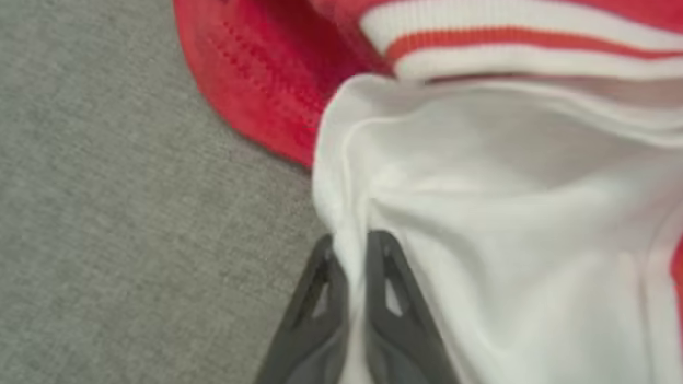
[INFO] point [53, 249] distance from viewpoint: 13.1 centimetres
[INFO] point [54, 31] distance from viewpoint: 16.6 centimetres
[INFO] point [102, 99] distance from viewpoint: 15.2 centimetres
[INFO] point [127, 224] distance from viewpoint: 13.3 centimetres
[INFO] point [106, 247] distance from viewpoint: 13.0 centimetres
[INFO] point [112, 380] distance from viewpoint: 11.7 centimetres
